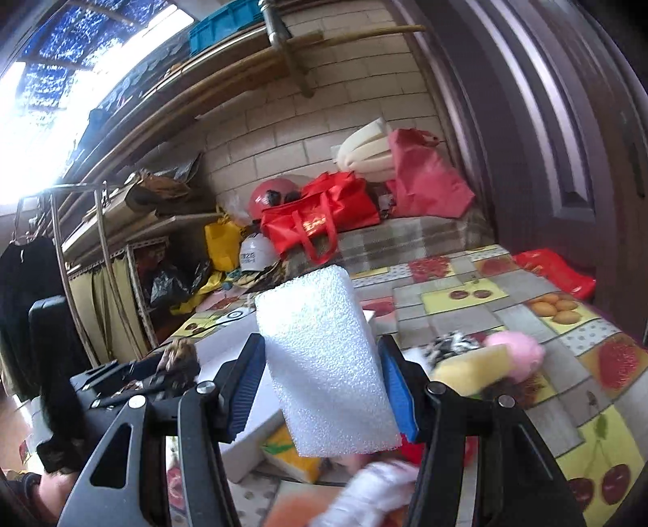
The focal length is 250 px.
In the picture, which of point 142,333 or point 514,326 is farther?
point 142,333

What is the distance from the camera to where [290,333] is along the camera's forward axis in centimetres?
11.4

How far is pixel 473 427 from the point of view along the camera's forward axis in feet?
0.181

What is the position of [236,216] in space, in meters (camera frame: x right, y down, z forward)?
(-0.383, -0.258, 1.058)

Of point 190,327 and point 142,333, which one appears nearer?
point 190,327

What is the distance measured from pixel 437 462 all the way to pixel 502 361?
0.524 ft

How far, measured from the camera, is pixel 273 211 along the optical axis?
88.5cm

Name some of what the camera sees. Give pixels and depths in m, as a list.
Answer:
- white foam block [324, 361]: 0.103 m
- yellow sponge [466, 369]: 0.152 m

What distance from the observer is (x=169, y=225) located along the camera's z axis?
35.95 inches

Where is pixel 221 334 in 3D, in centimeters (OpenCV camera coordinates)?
(-18.4, 11.1, 42.5)

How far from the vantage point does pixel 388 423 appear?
8.5 centimetres

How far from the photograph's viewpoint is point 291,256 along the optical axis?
0.891 meters

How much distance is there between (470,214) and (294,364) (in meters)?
0.775

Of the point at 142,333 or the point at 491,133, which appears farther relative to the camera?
the point at 142,333

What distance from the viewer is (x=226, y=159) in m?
1.179

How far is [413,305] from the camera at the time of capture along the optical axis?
44.4cm

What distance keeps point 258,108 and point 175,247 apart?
2.864ft

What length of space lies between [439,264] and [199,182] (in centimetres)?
124.7
